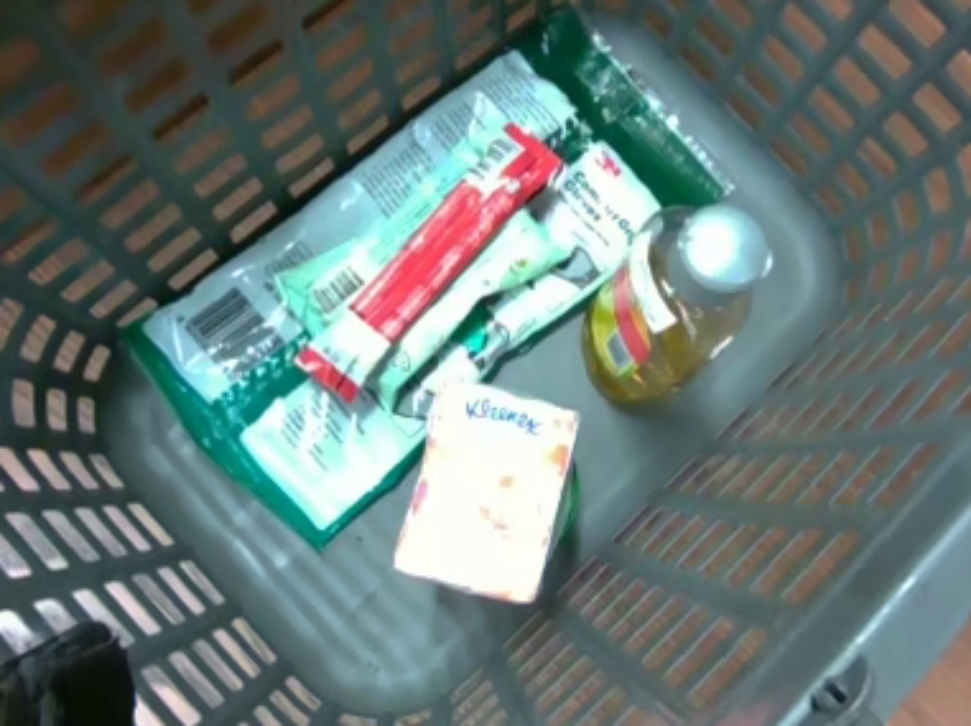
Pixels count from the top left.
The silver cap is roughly 2.9 cm across.
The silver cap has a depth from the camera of 27.1 cm.
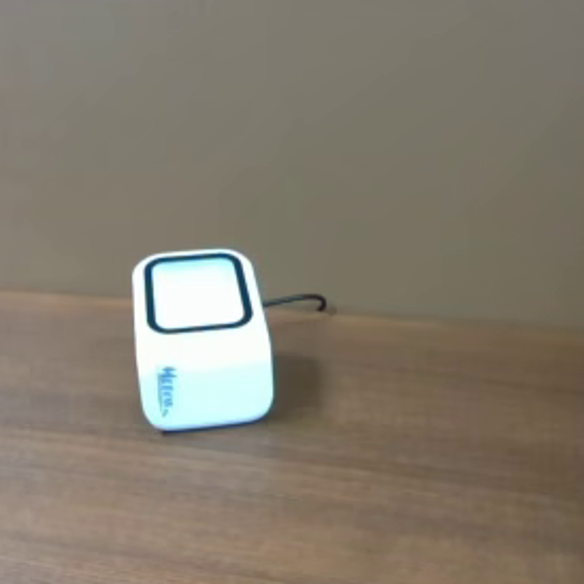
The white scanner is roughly 8.6 cm across.
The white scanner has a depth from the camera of 45.5 cm.
